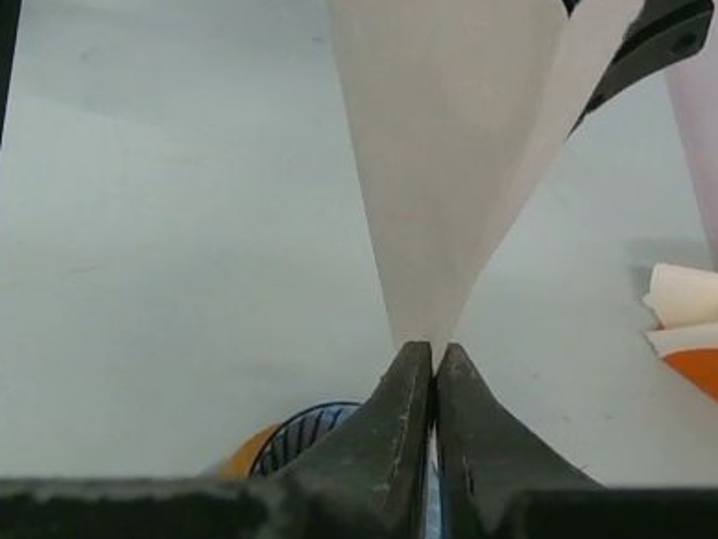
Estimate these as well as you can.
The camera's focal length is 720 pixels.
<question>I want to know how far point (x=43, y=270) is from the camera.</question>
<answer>about 0.509 meters</answer>
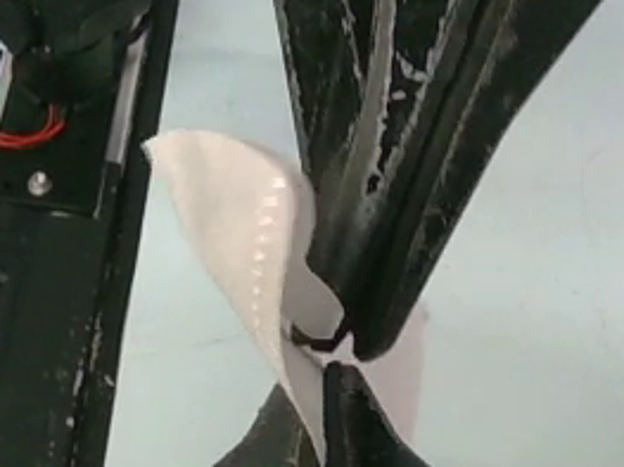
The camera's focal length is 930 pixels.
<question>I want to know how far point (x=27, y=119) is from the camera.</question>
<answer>about 0.610 meters</answer>
